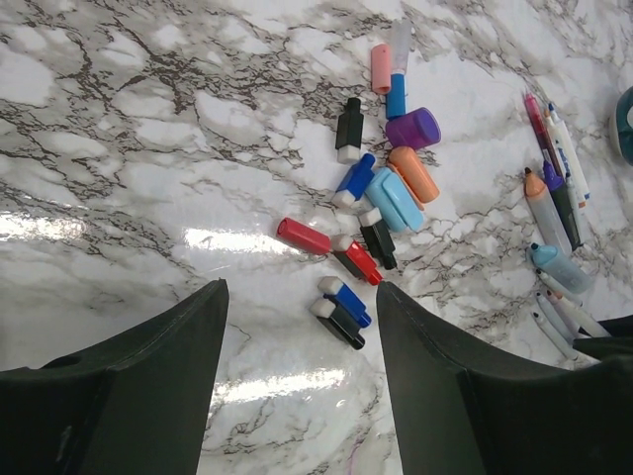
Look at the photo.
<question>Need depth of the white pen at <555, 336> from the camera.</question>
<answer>Its depth is about 37.8 cm.</answer>
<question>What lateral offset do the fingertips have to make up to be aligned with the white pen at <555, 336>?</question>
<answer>About 23.9 cm to the right, I think.</answer>
